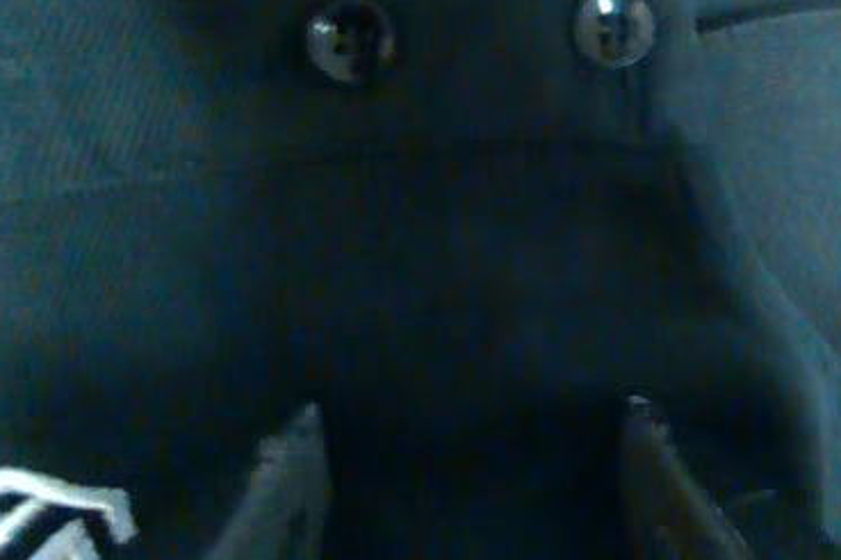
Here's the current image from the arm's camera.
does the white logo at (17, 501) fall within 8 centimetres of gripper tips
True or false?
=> true
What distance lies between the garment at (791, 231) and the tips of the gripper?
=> 5.9 centimetres
